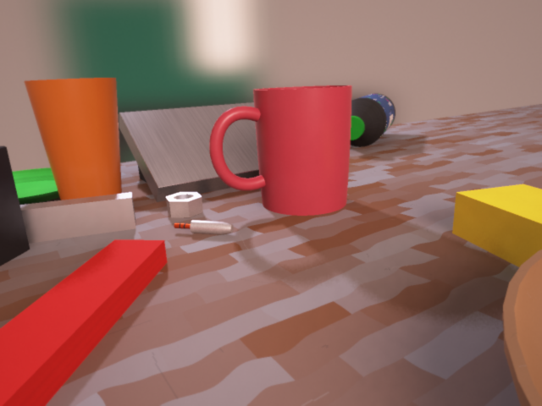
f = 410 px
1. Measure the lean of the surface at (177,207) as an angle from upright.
0 degrees
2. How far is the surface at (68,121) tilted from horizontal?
85 degrees
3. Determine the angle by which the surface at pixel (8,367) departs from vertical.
90 degrees
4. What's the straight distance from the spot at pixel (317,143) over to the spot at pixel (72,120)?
18.1 cm
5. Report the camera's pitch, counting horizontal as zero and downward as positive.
17 degrees
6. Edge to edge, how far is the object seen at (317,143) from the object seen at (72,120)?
8.4 cm
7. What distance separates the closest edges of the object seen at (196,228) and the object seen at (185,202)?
2.8 cm
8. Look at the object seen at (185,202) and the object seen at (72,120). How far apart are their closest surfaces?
4.6 cm
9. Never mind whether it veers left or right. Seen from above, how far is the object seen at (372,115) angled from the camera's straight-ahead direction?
23 degrees
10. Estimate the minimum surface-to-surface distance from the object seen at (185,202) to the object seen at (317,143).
2.4 cm
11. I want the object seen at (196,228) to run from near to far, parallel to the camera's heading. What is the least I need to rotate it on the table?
75 degrees
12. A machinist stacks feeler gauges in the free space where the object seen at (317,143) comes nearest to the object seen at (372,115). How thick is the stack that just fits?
18.3 cm
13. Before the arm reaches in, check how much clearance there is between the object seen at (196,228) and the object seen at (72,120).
8.1 cm
